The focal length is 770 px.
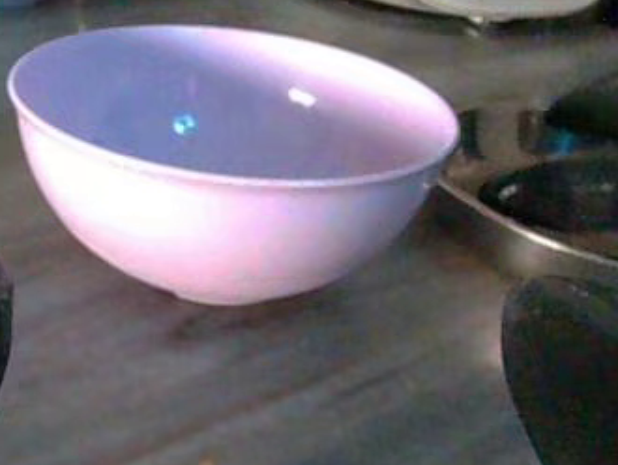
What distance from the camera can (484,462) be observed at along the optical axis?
0.20 meters

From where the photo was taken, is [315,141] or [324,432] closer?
[324,432]

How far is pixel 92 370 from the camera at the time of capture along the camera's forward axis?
200 millimetres

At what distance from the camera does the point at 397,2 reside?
0.63 metres

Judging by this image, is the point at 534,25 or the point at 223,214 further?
the point at 534,25

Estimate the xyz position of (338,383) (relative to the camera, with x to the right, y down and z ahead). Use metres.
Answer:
(0.008, 0.042, 0.215)

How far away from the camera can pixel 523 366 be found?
0.332 ft

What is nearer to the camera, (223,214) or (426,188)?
(223,214)

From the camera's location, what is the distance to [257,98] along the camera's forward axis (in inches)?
11.85

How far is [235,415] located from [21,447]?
0.179 ft

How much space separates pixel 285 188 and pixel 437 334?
0.08 meters

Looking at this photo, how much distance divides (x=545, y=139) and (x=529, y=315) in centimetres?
26.6

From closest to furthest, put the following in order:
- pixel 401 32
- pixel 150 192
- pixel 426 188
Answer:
1. pixel 150 192
2. pixel 426 188
3. pixel 401 32

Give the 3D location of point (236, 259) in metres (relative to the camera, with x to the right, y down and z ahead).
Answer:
(-0.020, 0.007, 0.206)

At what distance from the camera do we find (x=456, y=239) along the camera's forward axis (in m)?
0.29

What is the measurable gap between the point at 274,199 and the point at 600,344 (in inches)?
4.50

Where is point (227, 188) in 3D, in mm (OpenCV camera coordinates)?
(-21, -11, 187)

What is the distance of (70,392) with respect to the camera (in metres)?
0.19

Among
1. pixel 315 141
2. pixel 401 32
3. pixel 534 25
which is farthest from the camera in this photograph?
pixel 534 25

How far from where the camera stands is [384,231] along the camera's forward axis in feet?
0.72

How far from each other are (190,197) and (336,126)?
11.6 cm

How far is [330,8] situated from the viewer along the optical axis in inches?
25.49
